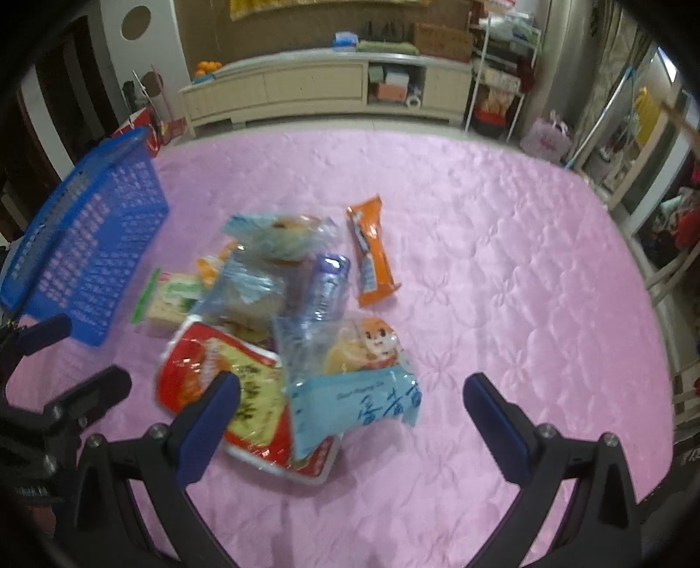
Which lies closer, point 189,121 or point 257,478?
point 257,478

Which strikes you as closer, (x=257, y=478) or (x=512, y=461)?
(x=512, y=461)

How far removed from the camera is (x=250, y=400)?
151 millimetres

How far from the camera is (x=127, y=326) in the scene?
21.1 cm

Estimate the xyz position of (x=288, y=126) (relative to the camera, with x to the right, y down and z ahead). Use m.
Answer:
(-0.347, -0.933, 1.235)

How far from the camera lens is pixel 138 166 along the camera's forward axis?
197 mm

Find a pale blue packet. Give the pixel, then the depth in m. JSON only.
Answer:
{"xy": [354, 408], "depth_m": 0.135}

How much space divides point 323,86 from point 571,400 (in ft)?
5.194

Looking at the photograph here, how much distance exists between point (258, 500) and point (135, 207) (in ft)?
1.370

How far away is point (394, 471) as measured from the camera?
15.8 centimetres

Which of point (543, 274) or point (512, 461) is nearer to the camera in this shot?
point (512, 461)

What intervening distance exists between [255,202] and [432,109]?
4.777 ft

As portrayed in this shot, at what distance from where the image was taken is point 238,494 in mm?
146

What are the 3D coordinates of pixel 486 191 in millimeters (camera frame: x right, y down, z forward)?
(178, -138, 303)

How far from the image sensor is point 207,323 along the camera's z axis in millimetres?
184

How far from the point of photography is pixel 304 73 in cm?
103.1

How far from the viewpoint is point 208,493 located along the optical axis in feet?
0.468

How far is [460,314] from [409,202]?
0.143 meters
